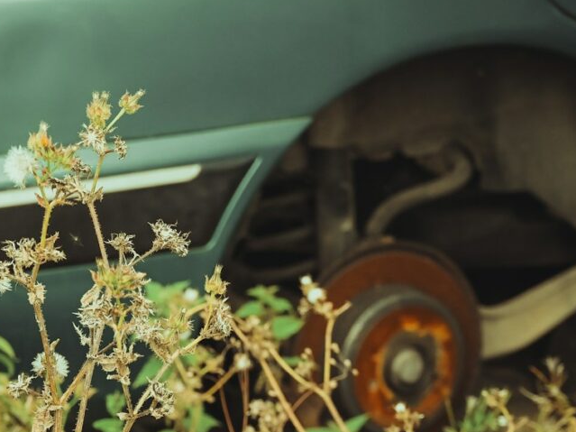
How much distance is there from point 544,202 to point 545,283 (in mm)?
226

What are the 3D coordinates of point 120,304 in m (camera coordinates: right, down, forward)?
(-0.17, 0.09, 1.45)

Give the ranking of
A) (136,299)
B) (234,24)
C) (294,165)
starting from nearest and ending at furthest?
(136,299) → (234,24) → (294,165)

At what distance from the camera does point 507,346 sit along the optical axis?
141 inches

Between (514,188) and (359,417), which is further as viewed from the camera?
(514,188)

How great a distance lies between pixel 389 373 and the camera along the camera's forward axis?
10.2ft

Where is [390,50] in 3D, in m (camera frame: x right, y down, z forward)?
(0.19, -0.31, 2.76)

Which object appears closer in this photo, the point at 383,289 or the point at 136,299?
the point at 136,299

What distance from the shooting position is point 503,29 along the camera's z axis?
2880 millimetres

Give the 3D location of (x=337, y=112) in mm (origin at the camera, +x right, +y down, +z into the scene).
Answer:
(101, -214, 3010)

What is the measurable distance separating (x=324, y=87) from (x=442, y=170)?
75cm

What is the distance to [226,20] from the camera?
259 cm

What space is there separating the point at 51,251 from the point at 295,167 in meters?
1.66

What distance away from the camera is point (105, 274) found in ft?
4.47

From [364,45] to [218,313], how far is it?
55.2 inches

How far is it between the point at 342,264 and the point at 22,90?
0.89 meters

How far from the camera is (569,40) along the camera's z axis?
9.71 feet

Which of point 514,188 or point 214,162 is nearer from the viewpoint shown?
point 214,162

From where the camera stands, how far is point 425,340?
3.17 meters

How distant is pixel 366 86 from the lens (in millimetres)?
3042

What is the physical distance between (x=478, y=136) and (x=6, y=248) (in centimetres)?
201

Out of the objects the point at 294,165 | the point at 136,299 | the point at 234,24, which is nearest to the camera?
the point at 136,299

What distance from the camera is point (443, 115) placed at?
318cm
